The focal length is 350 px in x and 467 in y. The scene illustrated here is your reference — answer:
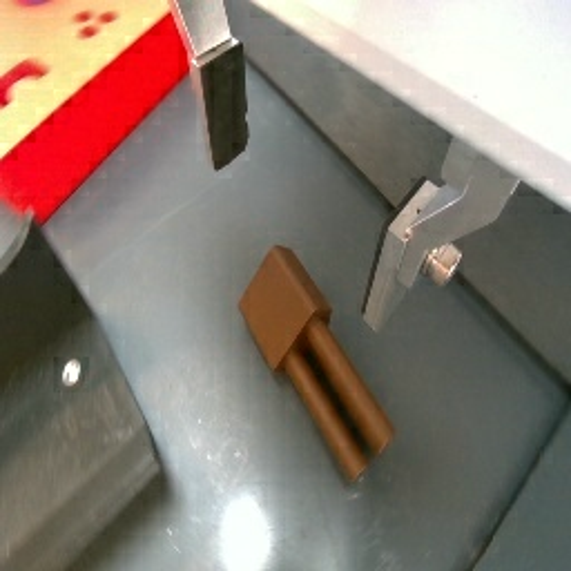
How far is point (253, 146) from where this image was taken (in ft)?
0.98

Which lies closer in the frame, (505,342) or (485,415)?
(485,415)

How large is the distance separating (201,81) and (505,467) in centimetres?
21.5

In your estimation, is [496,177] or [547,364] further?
[547,364]

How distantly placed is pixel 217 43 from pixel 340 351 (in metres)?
0.12

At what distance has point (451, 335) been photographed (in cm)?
22.7

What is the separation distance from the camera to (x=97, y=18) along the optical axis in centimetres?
28.9

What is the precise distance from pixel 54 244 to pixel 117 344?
0.09 metres

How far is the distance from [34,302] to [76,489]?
0.258ft

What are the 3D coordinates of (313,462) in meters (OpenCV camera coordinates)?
(0.019, 0.074, 0.193)

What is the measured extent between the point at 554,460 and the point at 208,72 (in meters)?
0.22

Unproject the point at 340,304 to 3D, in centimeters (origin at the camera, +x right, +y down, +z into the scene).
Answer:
(4.1, 1.0, 23.6)

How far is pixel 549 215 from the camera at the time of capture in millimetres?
207

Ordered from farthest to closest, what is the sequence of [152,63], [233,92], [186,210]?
[152,63]
[186,210]
[233,92]

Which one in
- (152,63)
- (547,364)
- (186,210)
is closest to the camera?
(547,364)

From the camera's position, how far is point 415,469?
0.19 metres

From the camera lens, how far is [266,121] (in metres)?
0.31

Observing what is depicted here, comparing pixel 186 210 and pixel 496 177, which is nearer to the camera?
pixel 496 177

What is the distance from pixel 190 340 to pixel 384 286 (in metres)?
0.14

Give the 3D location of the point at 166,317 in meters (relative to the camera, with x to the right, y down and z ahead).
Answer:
(-0.074, 0.016, 0.229)

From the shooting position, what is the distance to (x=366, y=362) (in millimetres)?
218

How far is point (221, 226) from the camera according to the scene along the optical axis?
262mm

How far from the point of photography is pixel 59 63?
0.858 ft
